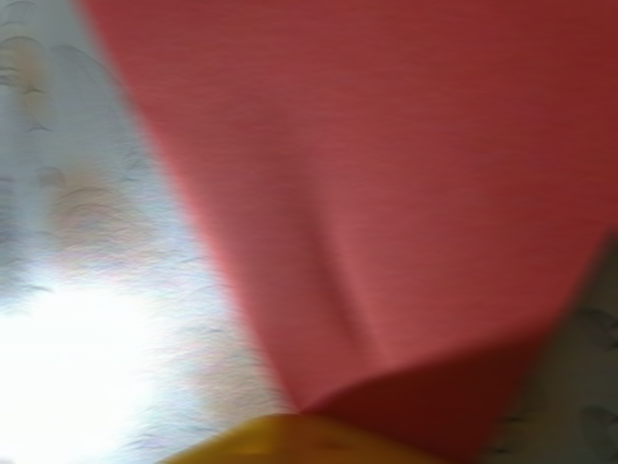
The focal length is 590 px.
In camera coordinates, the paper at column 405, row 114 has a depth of 6.1cm.
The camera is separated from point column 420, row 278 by 6.7cm.
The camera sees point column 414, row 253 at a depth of 6.6cm.
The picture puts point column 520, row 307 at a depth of 6.1cm.
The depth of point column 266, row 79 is 7.1cm.
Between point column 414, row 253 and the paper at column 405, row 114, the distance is 1.6cm.
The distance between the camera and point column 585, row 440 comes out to 6.5cm.
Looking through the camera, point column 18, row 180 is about 12.4cm away.
